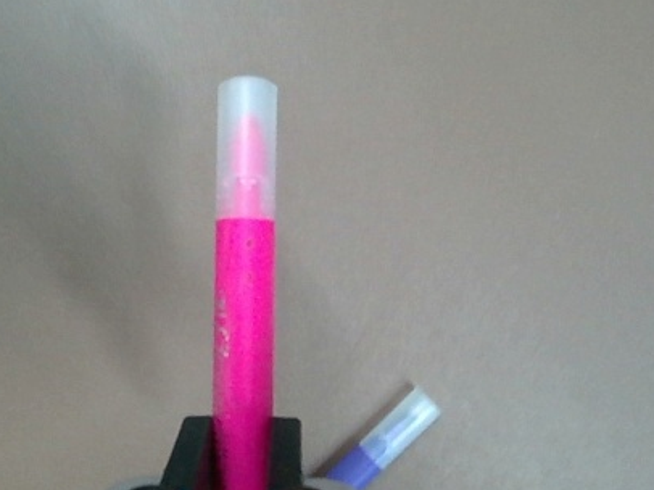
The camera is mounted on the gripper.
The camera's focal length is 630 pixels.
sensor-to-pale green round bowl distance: no pale green round bowl visible
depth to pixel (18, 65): 25.6 centimeters
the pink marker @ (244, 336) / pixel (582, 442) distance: 20.3 centimeters
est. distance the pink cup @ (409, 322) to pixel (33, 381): no pink cup in this image
